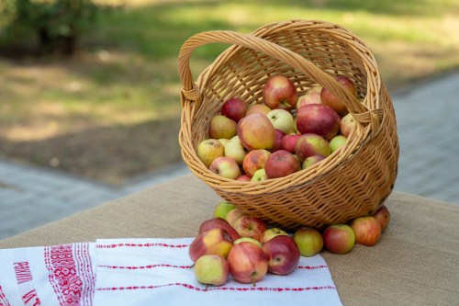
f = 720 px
The segment joining the basket handle at (277, 54) and the wicker basket at (307, 70) has a length of five centimetres.
The camera's distance to the wicker basket comes out to one hundred fifteen centimetres.
The scene depth at the basket handle is one hundred sixteen centimetres.
Looking at the spot at pixel (315, 253) and the spot at pixel (216, 80), the camera sits closer to the spot at pixel (315, 253).
The direct distance between the spot at pixel (371, 257) and the spot at pixel (315, 253) works out to ten centimetres.
